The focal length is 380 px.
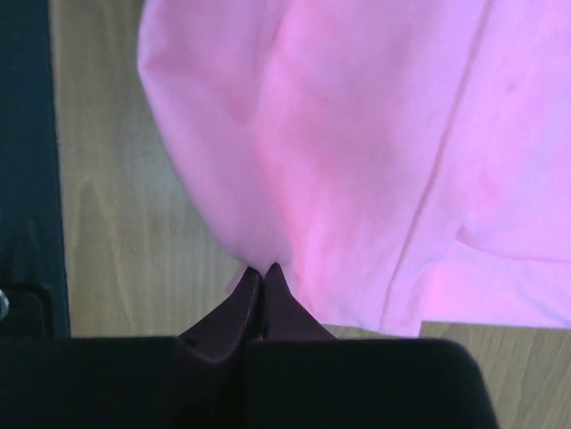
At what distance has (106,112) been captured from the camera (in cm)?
20.2

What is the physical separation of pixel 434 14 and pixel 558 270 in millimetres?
169

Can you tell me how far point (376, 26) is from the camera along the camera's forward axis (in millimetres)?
186

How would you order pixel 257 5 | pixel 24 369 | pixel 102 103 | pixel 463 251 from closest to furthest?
pixel 24 369
pixel 257 5
pixel 102 103
pixel 463 251

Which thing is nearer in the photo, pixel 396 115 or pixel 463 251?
pixel 396 115

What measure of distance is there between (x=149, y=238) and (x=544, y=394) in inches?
11.67

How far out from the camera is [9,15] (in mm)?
187

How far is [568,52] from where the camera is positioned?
0.193 metres

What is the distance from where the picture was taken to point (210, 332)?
0.081 m

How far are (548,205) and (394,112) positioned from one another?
10.9 cm

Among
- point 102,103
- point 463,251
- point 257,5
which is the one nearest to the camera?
point 257,5

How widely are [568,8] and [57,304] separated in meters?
0.332

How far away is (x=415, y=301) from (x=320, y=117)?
0.400 ft

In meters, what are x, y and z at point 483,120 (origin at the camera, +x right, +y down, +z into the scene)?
(0.105, -0.050, 0.202)

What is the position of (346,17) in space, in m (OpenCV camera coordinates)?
(0.030, -0.095, 0.185)

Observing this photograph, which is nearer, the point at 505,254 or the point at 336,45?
the point at 336,45

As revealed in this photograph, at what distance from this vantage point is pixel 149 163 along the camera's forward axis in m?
0.212

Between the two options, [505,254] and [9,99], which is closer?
[9,99]

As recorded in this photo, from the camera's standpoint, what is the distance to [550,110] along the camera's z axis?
0.664 ft

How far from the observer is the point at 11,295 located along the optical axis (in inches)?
9.40

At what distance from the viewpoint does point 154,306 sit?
24.2 cm

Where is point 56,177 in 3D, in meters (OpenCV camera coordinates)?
(-0.131, -0.021, 0.213)

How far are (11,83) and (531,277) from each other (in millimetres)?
316
